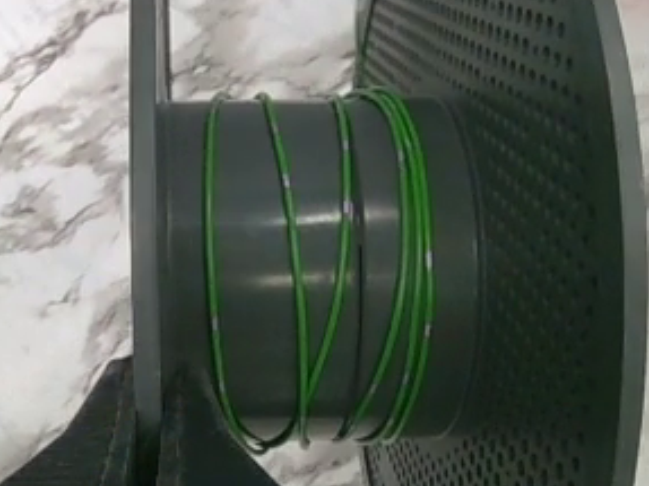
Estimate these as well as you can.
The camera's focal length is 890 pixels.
Input: Compute the depth difference, the point at <55, 319> minus the point at <462, 188>. Measure in m. Round it. Leave out the unit.
Output: 0.32
Input: What's the length of the vector from the point at <202, 179> to the point at <55, 319> (m)? Round it. Leave out the unit.
Output: 0.35
Input: i need the depth for the point at <541, 96>
Measure in m. Round it. Leave out the unit.
Output: 0.15
